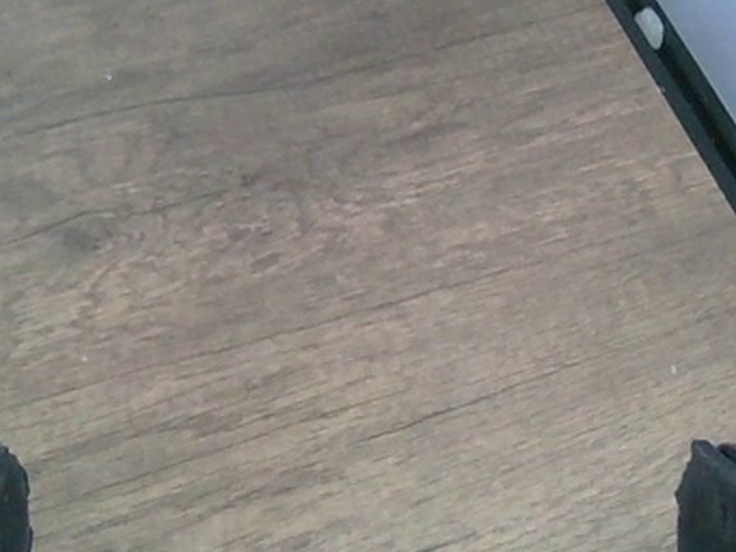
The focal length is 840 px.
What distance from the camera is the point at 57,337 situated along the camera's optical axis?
12.10 inches

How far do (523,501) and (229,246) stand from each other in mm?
142

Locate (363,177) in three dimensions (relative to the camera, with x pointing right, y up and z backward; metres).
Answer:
(-0.002, 0.040, -0.338)

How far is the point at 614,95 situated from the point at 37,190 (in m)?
0.242

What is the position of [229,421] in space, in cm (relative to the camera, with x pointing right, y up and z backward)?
(-4.9, -5.1, -30.5)

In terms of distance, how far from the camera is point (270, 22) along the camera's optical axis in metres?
0.355

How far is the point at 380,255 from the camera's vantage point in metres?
0.329

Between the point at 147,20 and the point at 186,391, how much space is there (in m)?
0.160

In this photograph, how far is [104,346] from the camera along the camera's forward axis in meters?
0.308

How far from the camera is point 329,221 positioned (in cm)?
33.1

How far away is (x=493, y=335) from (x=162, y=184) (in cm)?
14.1

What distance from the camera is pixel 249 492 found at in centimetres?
29.9

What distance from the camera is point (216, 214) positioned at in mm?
328

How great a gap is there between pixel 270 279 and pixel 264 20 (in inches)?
4.61

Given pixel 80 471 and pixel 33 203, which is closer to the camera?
pixel 80 471

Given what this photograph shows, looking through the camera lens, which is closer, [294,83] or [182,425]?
[182,425]

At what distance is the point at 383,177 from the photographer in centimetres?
33.9

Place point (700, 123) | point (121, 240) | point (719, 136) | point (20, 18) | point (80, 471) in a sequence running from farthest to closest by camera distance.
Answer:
point (719, 136) → point (700, 123) → point (20, 18) → point (121, 240) → point (80, 471)

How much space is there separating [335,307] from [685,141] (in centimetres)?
16.6

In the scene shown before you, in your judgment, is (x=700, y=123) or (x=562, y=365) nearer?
(x=562, y=365)

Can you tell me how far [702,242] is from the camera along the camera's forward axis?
343mm

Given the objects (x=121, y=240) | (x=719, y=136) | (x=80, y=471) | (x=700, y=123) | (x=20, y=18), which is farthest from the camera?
(x=719, y=136)

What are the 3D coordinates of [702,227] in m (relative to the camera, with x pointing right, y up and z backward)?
(0.136, 0.020, -0.345)
